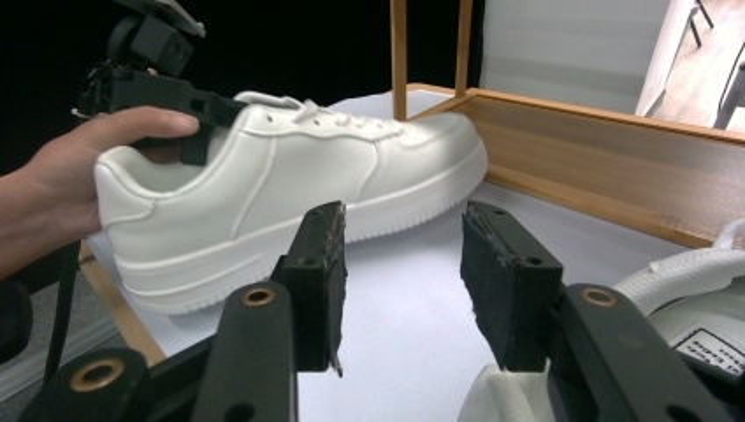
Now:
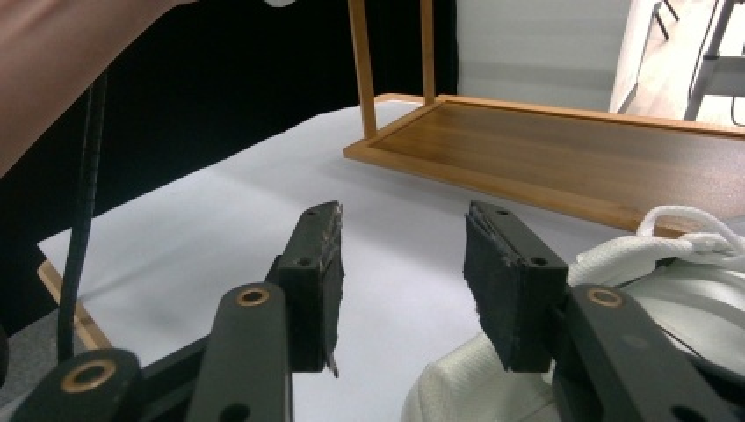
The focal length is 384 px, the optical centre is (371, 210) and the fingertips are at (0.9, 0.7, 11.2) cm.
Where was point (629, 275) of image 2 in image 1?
[702, 288]
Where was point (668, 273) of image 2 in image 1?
[734, 289]
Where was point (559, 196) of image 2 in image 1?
[596, 199]
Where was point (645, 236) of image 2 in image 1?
[726, 249]
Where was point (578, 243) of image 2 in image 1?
[620, 250]
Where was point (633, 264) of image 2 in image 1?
[715, 278]
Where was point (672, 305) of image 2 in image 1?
[736, 322]
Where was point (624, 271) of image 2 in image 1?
[702, 285]
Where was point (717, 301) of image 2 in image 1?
out of view
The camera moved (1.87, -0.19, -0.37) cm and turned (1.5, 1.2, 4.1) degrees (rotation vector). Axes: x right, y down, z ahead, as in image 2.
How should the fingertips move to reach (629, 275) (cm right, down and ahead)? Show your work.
In image 1: (702, 288)
Lens distortion: small
With the camera's turn undone = (702, 288) rotated by (-1.5, -1.2, -4.1) degrees = (695, 274)
Disparity in x = 695 - 629 = 66 px
Pixels from centre = 695 - 371 = 324 px
Depth = (focal length * move right - pixels from centre * move ahead) / disparity = (384 * 1.87 - 324 * (-0.37)) / 66 = (718.08 - (-119.88)) / 66 = 837.96 / 66 = 12.7 cm
Right of the camera = (x - centre x) * depth / focal length = (629 - 371) * 12.7 / 384 = 8.5 cm
Down from the camera = (y - centre y) * depth / focal length = (275 - 210) * 12.7 / 384 = 2.1 cm
From the fingertips = (right, down, depth) - fingertips = (8.5, 2.1, 12.7) - (0.9, 0.7, 11.2) = (7.6, 1.4, 1.5) cm
Would the fingertips close on that exact spot? no
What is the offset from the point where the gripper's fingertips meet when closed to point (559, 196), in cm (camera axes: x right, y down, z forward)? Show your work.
In image 1: (596, 199)
Lens distortion: small
With the camera's turn undone = (596, 199) rotated by (-1.5, -1.2, -4.1) degrees = (584, 194)
Disparity in x = 584 - 559 = 25 px
Pixels from centre = 584 - 371 = 213 px
Depth = (focal length * move right - pixels from centre * move ahead) / disparity = (384 * 1.87 - 213 * (-0.37)) / 25 = (718.08 - (-78.81)) / 25 = 796.89 / 25 = 31.9 cm
Right of the camera = (x - centre x) * depth / focal length = (559 - 371) * 31.9 / 384 = 15.6 cm
Down from the camera = (y - centre y) * depth / focal length = (196 - 210) * 31.9 / 384 = -1.2 cm
From the fingertips = (right, down, depth) - fingertips = (15.6, -1.2, 31.9) - (0.9, 0.7, 11.2) = (14.7, -1.9, 20.7) cm
Would the fingertips close on that exact spot? no
